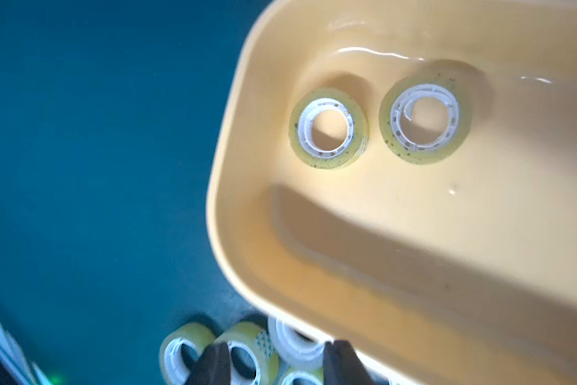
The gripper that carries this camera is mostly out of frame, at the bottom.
**what in-plane offset gets the end effector aligned with the tape roll at (325, 100) in the wrist cam view**
33 mm right, 37 mm up

**What's the remaining forward stroke to the tape roll at (325, 100)?**
135 mm

